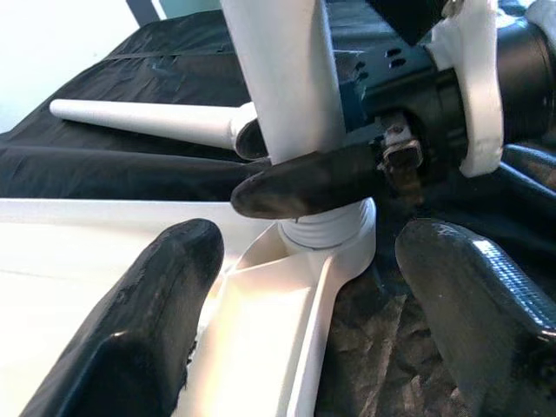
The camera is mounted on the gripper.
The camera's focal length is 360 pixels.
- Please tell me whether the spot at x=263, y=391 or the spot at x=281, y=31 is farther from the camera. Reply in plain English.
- the spot at x=263, y=391
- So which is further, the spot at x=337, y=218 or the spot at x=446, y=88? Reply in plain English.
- My answer is the spot at x=337, y=218.
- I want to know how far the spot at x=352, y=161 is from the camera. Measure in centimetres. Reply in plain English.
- 13.5 cm from the camera.
